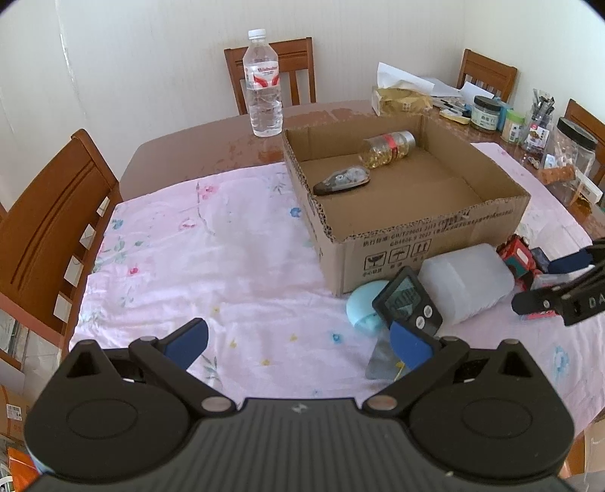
**Question:** Could you estimate how far the point at (x=180, y=444) is from the camera? Measure in metres.
**Answer:** 0.044 meters

**Question:** the depth at the point at (x=128, y=261)? Measure in metres.
**Answer:** 0.313 meters

**Question:** What distance is the point at (x=263, y=306) from the camera at? Measure in metres.
**Answer:** 0.259 meters

**Question:** What is the depth value of the point at (x=176, y=128)? Measure in metres.
**Answer:** 1.151 meters

**Question:** what depth is the point at (x=494, y=167) at
Measure in metres.
**Answer:** 0.280 meters

**Question:** The point at (x=122, y=360) is how far from the camera? Measure in metres.
**Answer:** 0.080 meters

**Question:** Depth to the point at (x=129, y=110), please. Measure in metres.
**Answer:** 1.005 meters

**Question:** What is the direct line distance between the point at (x=122, y=360) and the point at (x=176, y=128)? Measure in metres.
**Answer:** 1.347 meters

